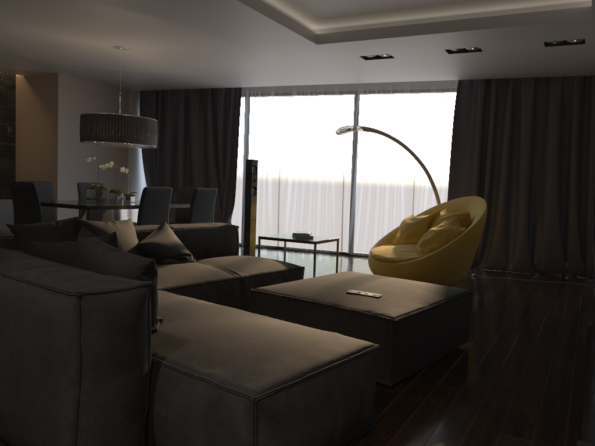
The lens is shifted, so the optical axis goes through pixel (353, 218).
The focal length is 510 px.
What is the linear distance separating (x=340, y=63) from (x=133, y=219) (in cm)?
304

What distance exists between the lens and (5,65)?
22.8 feet

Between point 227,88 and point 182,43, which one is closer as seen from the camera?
point 182,43

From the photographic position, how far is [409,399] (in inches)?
99.8

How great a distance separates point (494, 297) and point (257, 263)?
8.25ft

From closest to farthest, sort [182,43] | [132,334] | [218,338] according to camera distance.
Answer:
[132,334] → [218,338] → [182,43]

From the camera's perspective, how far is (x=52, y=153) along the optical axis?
742cm

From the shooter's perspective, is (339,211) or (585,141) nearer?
(585,141)

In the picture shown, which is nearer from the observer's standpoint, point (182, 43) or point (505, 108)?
point (182, 43)

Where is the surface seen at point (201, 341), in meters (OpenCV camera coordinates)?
(-0.59, 0.48, 2.00)

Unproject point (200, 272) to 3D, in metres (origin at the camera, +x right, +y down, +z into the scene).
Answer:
(-1.04, 0.37, 3.46)

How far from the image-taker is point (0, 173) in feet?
24.9

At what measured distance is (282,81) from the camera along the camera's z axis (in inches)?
284

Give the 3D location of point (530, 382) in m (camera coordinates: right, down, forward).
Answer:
(0.98, 0.91, 2.84)

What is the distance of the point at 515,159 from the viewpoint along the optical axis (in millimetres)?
6706

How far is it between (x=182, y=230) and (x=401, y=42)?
279cm

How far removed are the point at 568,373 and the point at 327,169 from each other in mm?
5411

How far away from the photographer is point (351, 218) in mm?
7762

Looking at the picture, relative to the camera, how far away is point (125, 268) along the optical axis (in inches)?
79.2

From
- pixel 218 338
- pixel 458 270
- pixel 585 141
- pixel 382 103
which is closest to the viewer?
pixel 218 338

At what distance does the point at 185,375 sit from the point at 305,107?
21.5 ft

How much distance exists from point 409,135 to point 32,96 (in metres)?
5.60

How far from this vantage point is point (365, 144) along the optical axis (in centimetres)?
768
